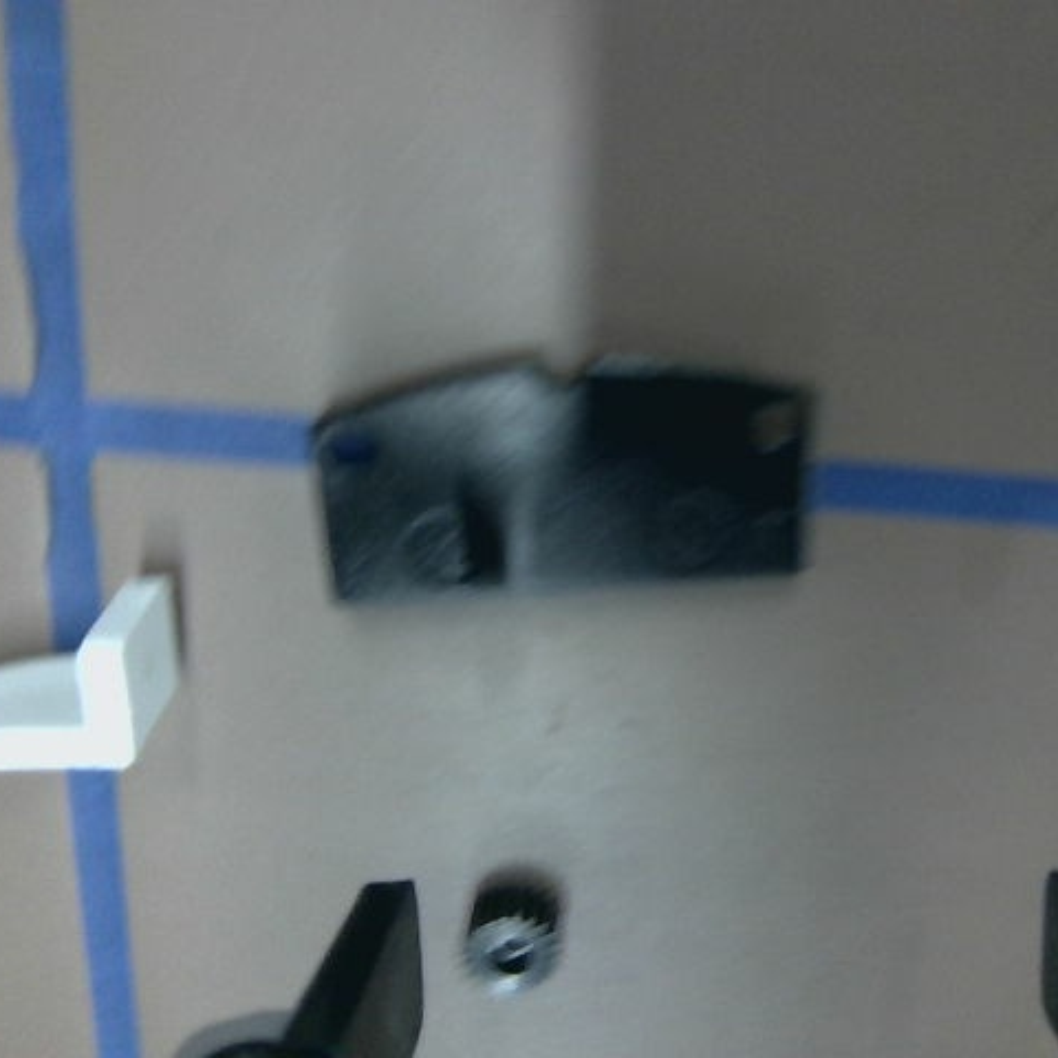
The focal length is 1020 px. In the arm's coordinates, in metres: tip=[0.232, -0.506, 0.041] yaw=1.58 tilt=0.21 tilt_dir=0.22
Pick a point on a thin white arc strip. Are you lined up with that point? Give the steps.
Thin white arc strip: at (62, 710)
Going straight down, the gripper lands at: (693, 723)
Gap right in the picture ≈ -0.116 m
Gap up in the picture ≈ 0.019 m
Picture right, in the arm's axes = (cos(yaw), sin(yaw)) = (cos(1.58), sin(1.58)) = (-0.009, 1.000)
Picture up, in the arm's axes = (-sin(yaw), cos(yaw)) = (-1.000, -0.009)
Move = gap right · picture right + gap up · picture up = -0.116 · (-0.009, 1.000) + 0.019 · (-1.000, -0.009) = (-0.018, -0.116) m
Goal = tip + move = (0.232, -0.506) + (-0.018, -0.116) = (0.214, -0.622) m
Length of the move = √((-0.018)² + (-0.116)²) = 0.117 m
Lined up (within 0.02 m)? 0.117 ≥ 0.02, so no
